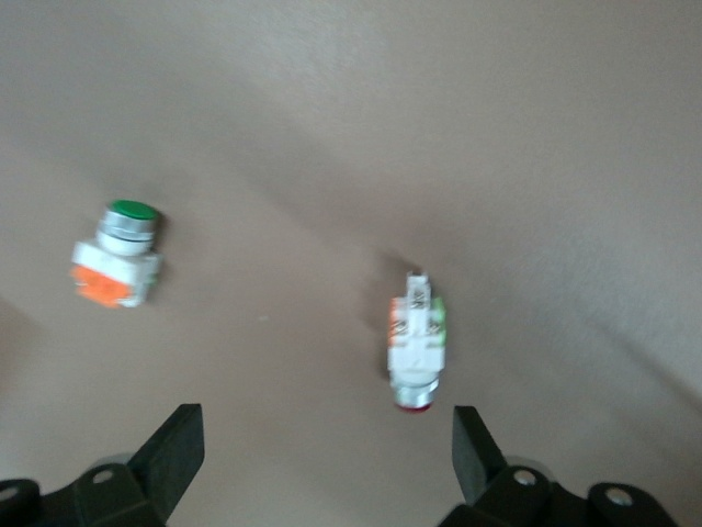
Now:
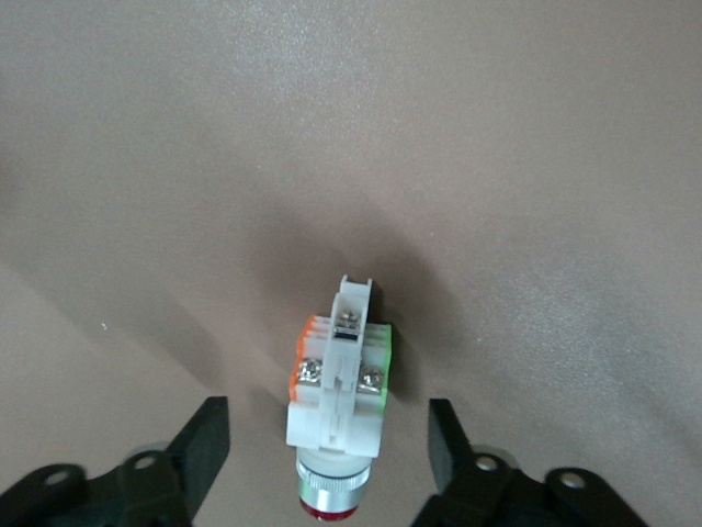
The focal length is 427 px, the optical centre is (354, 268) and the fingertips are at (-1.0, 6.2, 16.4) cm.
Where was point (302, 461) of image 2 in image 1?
[397, 380]
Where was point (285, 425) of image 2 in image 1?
[386, 359]
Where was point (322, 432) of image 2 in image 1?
[408, 361]
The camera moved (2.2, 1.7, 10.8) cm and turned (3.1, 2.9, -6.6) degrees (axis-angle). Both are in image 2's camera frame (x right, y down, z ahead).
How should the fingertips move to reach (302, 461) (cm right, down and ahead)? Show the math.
In image 1: (397, 380)
Lens distortion: small
Corrected for the turn = (397, 380) rotated by (-3.1, -2.9, 6.6) degrees = (361, 408)
Shift in x = 361 - 302 = 59 px
Pixels from centre = 361 - 354 = 7 px
Depth = (focal length * move right - pixels from centre * move ahead) / shift = (427 * 2.2 - 7 * 10.8) / 59 = (939.4 - 75.6) / 59 = 863.8 / 59 = 14.6 cm
Right of the camera = (x - centre x) * depth / focal length = (302 - 354) * 14.6 / 427 = -1.8 cm
Down from the camera = (y - centre y) * depth / focal length = (461 - 268) * 14.6 / 427 = 6.6 cm
From the fingertips = (right, down, depth) - fingertips = (-1.8, 6.6, 14.6) - (-1.0, 6.2, 16.4) = (-0.8, 0.4, -1.8) cm
Between the fingers? yes
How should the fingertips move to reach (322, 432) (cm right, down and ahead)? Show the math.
In image 1: (408, 361)
Lens distortion: small
Corrected for the turn = (408, 361) rotated by (-3.1, -2.9, 6.6) degrees = (374, 389)
Shift in x = 374 - 322 = 52 px
Pixels from centre = 374 - 354 = 20 px
Depth = (focal length * move right - pixels from centre * move ahead) / shift = (427 * 2.2 - 20 * 10.8) / 52 = (939.4 - 216) / 52 = 723.4 / 52 = 13.9 cm
Right of the camera = (x - centre x) * depth / focal length = (322 - 354) * 13.9 / 427 = -1.0 cm
Down from the camera = (y - centre y) * depth / focal length = (432 - 268) * 13.9 / 427 = 5.3 cm
From the fingertips = (right, down, depth) - fingertips = (-1.0, 5.3, 13.9) - (-1.0, 6.2, 16.4) = (0.0, -0.9, -2.5) cm
Between the fingers? maybe
